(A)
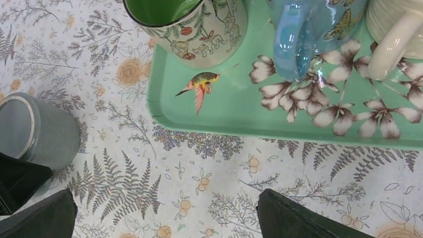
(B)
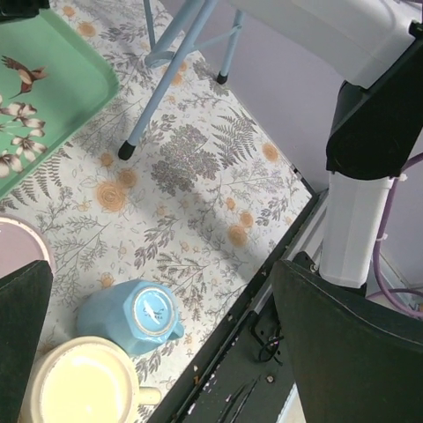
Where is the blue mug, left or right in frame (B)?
Left
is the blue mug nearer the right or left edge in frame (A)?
Right
